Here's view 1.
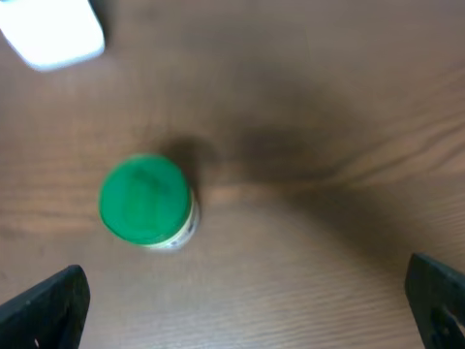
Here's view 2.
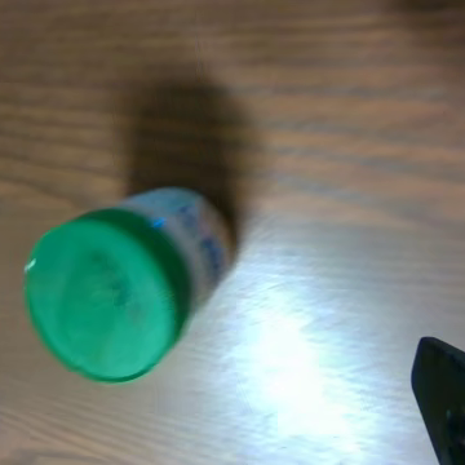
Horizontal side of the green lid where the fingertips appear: right
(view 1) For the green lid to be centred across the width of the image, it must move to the right.
